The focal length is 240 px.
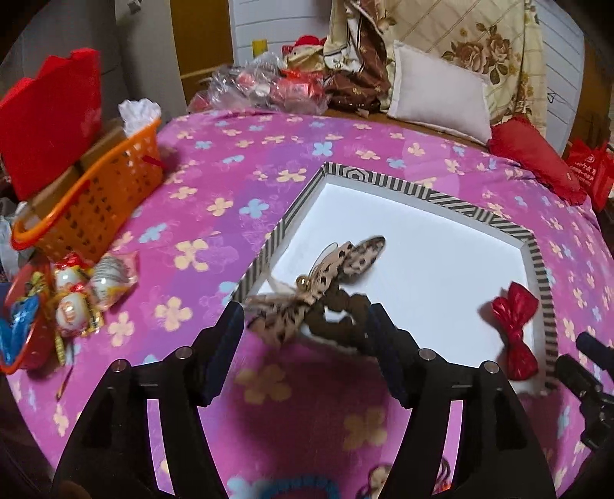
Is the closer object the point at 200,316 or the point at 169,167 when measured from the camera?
the point at 200,316

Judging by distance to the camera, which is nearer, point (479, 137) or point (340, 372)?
point (340, 372)

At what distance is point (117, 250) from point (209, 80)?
78.4 centimetres

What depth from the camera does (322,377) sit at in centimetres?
17.3

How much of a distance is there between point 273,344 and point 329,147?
1.160 feet

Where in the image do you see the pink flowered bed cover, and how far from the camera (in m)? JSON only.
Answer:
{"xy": [215, 184], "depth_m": 0.351}

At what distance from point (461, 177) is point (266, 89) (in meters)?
0.67

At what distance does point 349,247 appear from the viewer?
0.20 m

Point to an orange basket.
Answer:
(96, 196)

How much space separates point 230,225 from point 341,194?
0.15m

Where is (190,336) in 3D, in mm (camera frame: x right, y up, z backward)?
(-107, -80, -196)

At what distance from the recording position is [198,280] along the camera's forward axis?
0.24 m

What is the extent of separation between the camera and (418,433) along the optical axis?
42mm

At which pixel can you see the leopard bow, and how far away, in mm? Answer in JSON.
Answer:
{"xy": [326, 280], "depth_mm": 200}

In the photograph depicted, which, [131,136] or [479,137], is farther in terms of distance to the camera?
[479,137]

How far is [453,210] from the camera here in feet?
0.89

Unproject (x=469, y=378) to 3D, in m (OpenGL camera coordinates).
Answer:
(0.059, -0.045, -0.060)

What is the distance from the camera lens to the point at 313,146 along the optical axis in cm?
41.5

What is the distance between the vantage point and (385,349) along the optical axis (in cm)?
8.8

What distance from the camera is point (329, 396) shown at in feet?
0.53
